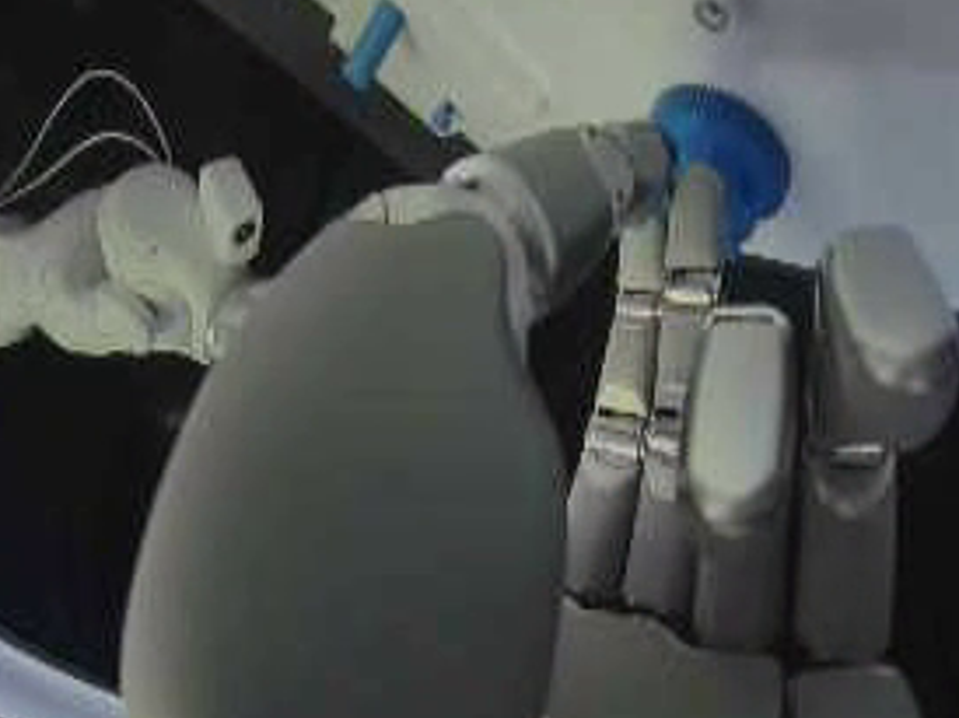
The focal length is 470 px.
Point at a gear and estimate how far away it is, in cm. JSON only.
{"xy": [719, 152], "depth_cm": 15.7}
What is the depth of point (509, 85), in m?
0.237
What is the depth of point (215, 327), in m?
0.308
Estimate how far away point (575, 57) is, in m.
0.181
